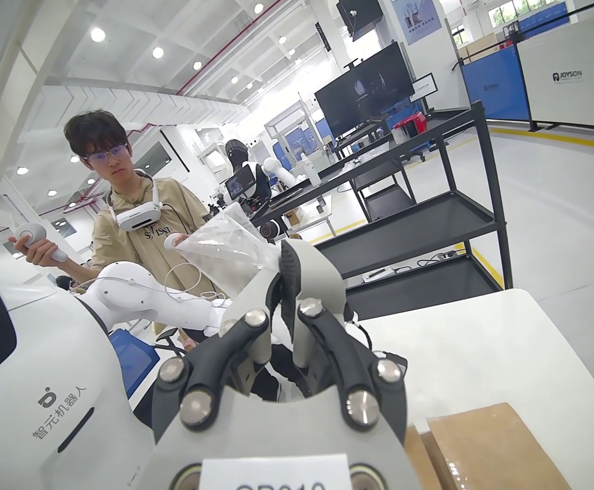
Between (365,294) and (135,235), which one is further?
(365,294)

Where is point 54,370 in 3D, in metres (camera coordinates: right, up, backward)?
(-0.321, -0.167, -0.278)

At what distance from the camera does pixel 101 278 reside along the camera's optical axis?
42.9 centimetres

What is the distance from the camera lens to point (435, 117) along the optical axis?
26.52 inches

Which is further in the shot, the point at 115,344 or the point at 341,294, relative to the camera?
the point at 115,344

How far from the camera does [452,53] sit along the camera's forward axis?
101.80 inches

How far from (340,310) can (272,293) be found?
0.103 ft

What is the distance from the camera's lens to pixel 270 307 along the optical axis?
0.322 ft

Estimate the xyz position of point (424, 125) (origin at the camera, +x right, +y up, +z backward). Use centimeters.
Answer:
(38.3, 34.3, -60.7)

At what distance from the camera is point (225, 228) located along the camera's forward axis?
0.448 ft

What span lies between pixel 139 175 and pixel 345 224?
2005 mm

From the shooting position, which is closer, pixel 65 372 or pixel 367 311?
pixel 65 372

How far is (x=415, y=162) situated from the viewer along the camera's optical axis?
121.25 inches

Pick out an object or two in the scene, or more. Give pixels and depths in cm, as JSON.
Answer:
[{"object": "black rack", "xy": [482, 195], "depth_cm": 177.7}]

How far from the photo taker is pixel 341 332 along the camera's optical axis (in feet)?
0.248

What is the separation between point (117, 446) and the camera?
36.5 centimetres

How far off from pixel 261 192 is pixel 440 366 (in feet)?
4.175

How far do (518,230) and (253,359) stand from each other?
202.5 cm
